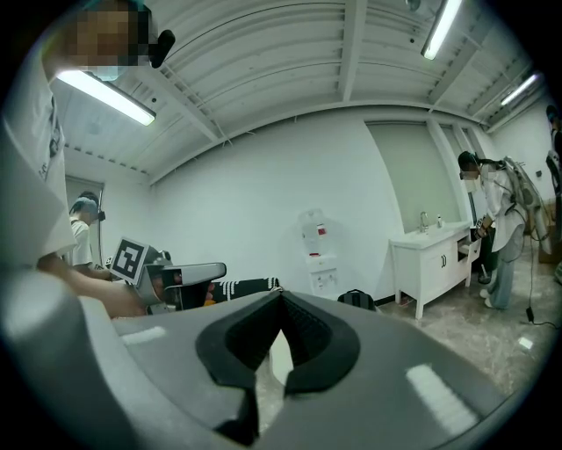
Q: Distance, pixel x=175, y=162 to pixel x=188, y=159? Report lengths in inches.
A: 11.2 in.
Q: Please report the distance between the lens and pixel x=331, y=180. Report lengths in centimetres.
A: 148.3 cm.
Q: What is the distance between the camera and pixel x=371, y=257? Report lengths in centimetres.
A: 133.6 cm.
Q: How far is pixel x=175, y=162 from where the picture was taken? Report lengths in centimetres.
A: 182.0 cm.
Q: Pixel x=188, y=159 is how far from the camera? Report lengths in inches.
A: 72.2 in.
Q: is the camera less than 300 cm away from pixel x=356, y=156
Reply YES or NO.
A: YES.
